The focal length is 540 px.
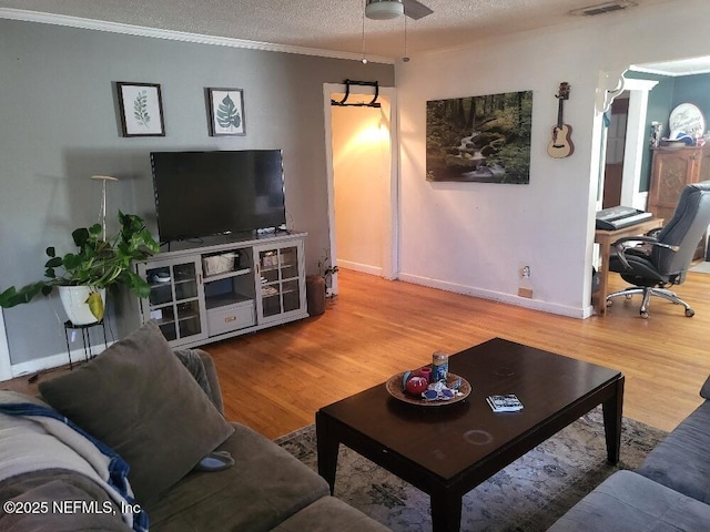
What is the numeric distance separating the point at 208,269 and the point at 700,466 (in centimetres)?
317

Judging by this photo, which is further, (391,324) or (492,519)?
(391,324)

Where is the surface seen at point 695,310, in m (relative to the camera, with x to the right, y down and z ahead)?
(2.79, 0.37, 4.47)

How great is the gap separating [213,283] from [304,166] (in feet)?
4.43

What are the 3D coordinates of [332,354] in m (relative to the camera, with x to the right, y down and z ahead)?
(-0.16, 0.62, 3.81)

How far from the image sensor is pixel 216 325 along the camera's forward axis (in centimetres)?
403

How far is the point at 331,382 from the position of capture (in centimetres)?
334

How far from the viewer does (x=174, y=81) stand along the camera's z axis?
4.00 m

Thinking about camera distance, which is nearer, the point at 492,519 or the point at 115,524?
the point at 115,524

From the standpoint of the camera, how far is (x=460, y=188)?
5086 millimetres

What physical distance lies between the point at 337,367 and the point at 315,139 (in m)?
2.27

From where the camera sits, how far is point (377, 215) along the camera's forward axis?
5.93 m

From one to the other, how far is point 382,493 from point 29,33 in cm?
336

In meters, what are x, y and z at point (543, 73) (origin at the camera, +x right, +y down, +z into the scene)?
(1.49, -1.53, 4.32)

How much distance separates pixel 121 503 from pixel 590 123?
4023mm

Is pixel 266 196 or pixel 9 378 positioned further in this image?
pixel 266 196

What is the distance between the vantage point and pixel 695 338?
3.84 metres

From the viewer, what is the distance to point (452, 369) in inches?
94.4

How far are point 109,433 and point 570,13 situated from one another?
152 inches

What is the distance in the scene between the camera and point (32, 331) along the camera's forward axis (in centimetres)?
361

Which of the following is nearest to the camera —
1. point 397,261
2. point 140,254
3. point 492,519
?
point 492,519

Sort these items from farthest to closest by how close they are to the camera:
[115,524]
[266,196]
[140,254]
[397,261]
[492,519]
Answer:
[397,261], [266,196], [140,254], [492,519], [115,524]

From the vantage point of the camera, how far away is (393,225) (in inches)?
226
